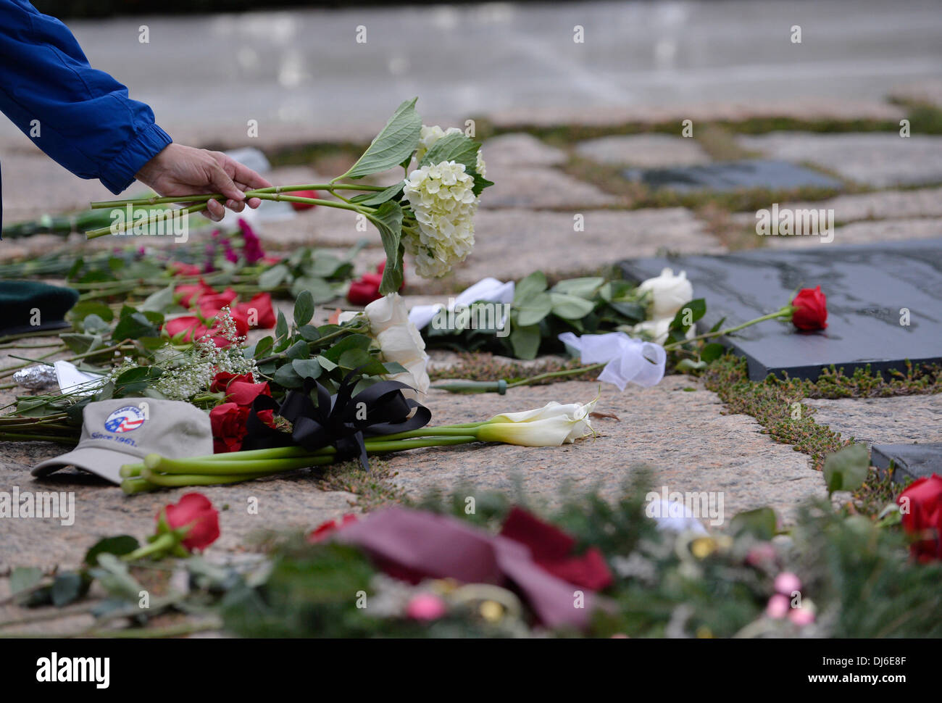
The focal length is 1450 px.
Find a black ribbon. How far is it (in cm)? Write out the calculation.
Location: (336, 417)
Endpoints: (246, 426), (430, 411)
Apparent size = sqrt((430 - 246)**2 + (426 - 411)**2) = 185 px
Physical size ~ 22.4 cm
Distance = focal length * physical size / apparent size = 1450 * 22.4 / 185 = 175.6 cm
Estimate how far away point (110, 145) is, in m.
1.845
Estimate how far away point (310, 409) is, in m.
1.746
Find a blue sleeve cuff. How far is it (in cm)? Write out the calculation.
Location: (134, 159)
Endpoints: (104, 185), (163, 130)
Apparent size = sqrt((163 - 104)**2 + (185 - 130)**2) = 81 px
Physical size ~ 10.3 cm
Distance = focal length * physical size / apparent size = 1450 * 10.3 / 81 = 184.4 cm
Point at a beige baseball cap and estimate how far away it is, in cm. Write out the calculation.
Location: (132, 435)
Endpoints: (33, 469), (208, 420)
Apparent size = sqrt((208 - 33)**2 + (469 - 420)**2) = 182 px
Physical size ~ 21.5 cm
Distance = focal length * physical size / apparent size = 1450 * 21.5 / 182 = 171.3 cm
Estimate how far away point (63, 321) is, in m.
2.330
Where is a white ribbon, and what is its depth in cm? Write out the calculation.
Location: (621, 357)
Endpoints: (559, 338), (663, 371)
Apparent size = sqrt((663 - 559)**2 + (371 - 338)**2) = 109 px
Physical size ~ 15.2 cm
Distance = focal length * physical size / apparent size = 1450 * 15.2 / 109 = 202.2 cm
